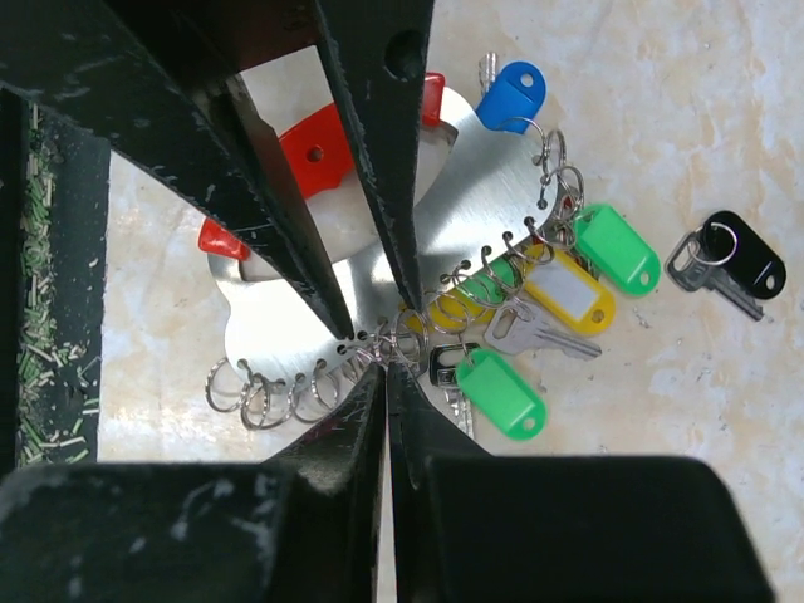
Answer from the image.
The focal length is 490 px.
**Question:** If a tool sweeps the black tag seen at (755, 266) rightward in the camera image, does the black tag seen at (755, 266) get closer to the blue-tagged key seen at (518, 93)?
**Answer:** no

**Question:** Which one, the red-handled metal opener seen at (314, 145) or the blue-tagged key seen at (518, 93), is not the rightmost of the two?
**Answer:** the red-handled metal opener

**Question:** If the red-handled metal opener is struck on the side facing toward the black tag seen at (755, 266), which way does it get knocked from the camera's view, right or left?
**Answer:** left

**Question:** Using top-left origin pixel coordinates, which of the black tag seen at (755, 266) or the green tag seen at (490, 382) has the maximum vertical coordinate?
**Answer:** the green tag

